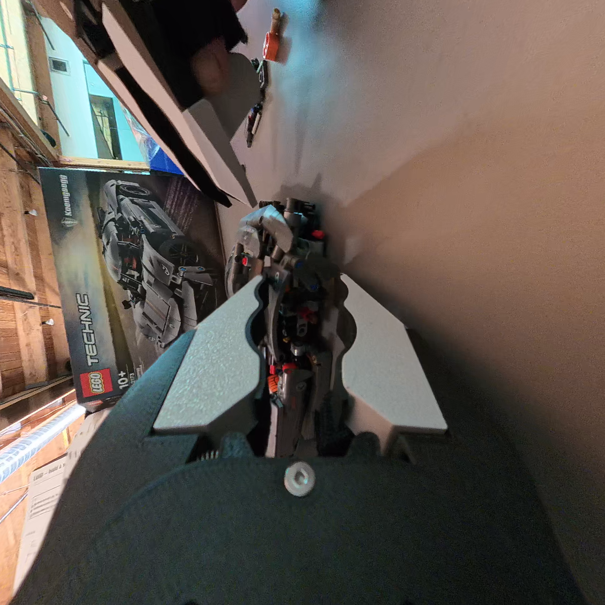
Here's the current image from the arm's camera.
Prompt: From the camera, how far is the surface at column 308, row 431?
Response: 18.8 cm

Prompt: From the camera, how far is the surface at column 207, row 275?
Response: 49.8 cm

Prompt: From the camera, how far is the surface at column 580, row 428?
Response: 6.6 cm

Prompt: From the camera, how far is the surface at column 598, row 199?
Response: 5.8 cm

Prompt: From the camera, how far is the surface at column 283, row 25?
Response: 17.1 cm

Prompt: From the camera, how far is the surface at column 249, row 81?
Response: 14.7 cm

